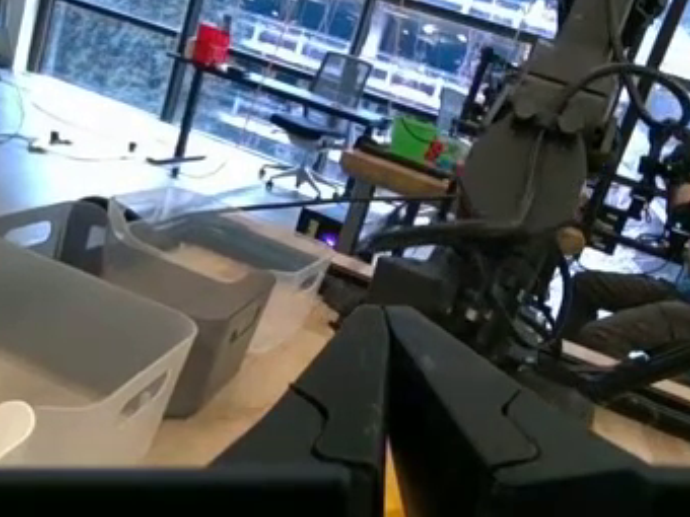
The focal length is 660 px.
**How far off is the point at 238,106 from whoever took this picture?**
454.7 cm

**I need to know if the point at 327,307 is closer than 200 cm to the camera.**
Yes

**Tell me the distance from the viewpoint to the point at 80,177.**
375.3 cm

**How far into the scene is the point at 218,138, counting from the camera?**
463.2 cm

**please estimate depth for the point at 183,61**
448.0 cm

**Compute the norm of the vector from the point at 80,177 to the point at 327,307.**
341.4 cm

